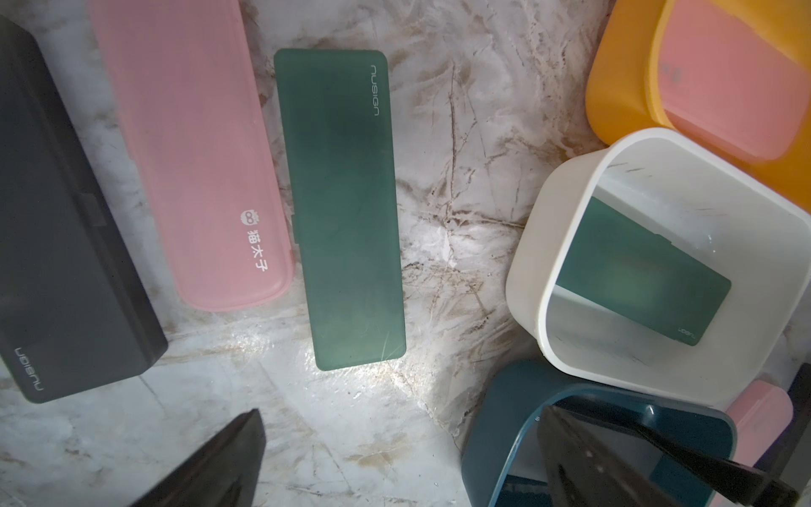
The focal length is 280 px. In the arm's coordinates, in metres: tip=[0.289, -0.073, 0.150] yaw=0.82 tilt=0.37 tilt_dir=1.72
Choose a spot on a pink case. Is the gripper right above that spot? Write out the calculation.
Pink case: at (194, 153)
Where the gripper would land: (364, 309)
Gap right in the picture ≈ -0.098 m
Gap up in the picture ≈ 0.097 m
Picture right, in the arm's axes = (cos(yaw), sin(yaw)) = (cos(0.82), sin(0.82)) = (0.682, 0.731)
Picture up, in the arm's axes = (-sin(yaw), cos(yaw)) = (-0.731, 0.682)
Move = gap right × picture right + gap up × picture up = -0.098 × (0.682, 0.731) + 0.097 × (-0.731, 0.682) = (-0.138, -0.005) m
Goal = tip + move = (0.289, -0.073) + (-0.138, -0.005) = (0.151, -0.078) m
Distance to move = √((-0.138)² + (-0.005)²) = 0.138 m
Lined up (within 0.02 m)? 0.138 ≥ 0.02, so no
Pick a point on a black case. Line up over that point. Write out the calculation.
Black case: at (66, 227)
Where the gripper would land: (364, 309)
Gap right in the picture ≈ -0.163 m
Gap up in the picture ≈ 0.059 m
Picture right, in the arm's axes = (cos(yaw), sin(yaw)) = (cos(0.82), sin(0.82)) = (0.682, 0.731)
Picture up, in the arm's axes = (-sin(yaw), cos(yaw)) = (-0.731, 0.682)
Move = gap right × picture right + gap up × picture up = -0.163 × (0.682, 0.731) + 0.059 × (-0.731, 0.682) = (-0.154, -0.079) m
Goal = tip + move = (0.289, -0.073) + (-0.154, -0.079) = (0.135, -0.152) m
Distance to move = √((-0.154)² + (-0.079)²) = 0.173 m
Lined up before the move (within 0.02 m)? 0.173 ≥ 0.02, so no
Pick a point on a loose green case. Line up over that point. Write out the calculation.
Loose green case: at (342, 210)
Where the gripper would land: (364, 309)
Gap right in the picture ≈ -0.012 m
Gap up in the picture ≈ 0.066 m
Picture right, in the arm's axes = (cos(yaw), sin(yaw)) = (cos(0.82), sin(0.82)) = (0.682, 0.731)
Picture up, in the arm's axes = (-sin(yaw), cos(yaw)) = (-0.731, 0.682)
Move = gap right × picture right + gap up × picture up = -0.012 × (0.682, 0.731) + 0.066 × (-0.731, 0.682) = (-0.056, 0.036) m
Goal = tip + move = (0.289, -0.073) + (-0.056, 0.036) = (0.233, -0.037) m
Distance to move = √((-0.056)² + 0.036²) = 0.067 m
Lined up before the move (within 0.02 m)? 0.067 ≥ 0.02, so no
